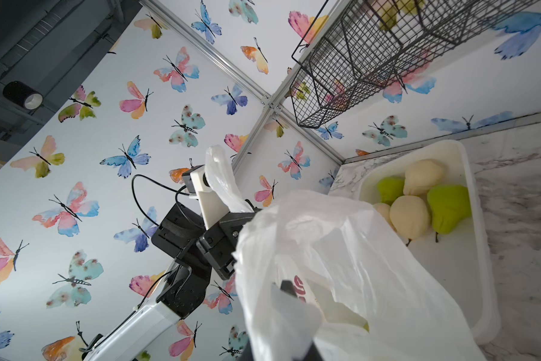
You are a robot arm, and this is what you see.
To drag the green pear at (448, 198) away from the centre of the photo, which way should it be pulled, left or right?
right
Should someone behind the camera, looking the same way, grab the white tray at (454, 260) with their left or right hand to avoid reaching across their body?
right
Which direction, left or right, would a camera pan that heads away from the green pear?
left
